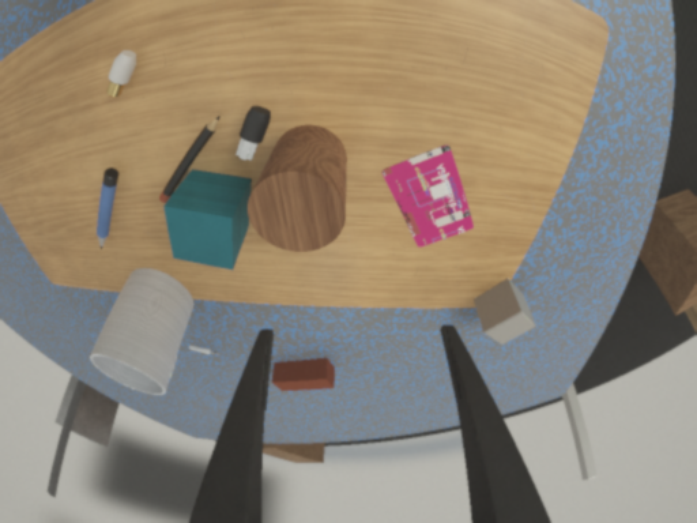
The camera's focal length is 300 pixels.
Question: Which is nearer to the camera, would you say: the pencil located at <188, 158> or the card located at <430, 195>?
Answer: pencil

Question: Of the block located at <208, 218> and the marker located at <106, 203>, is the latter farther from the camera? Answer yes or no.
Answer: Yes.

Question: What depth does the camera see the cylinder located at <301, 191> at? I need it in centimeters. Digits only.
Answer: 15.0

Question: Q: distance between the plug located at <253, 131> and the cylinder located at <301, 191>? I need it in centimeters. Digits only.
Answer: 6.8

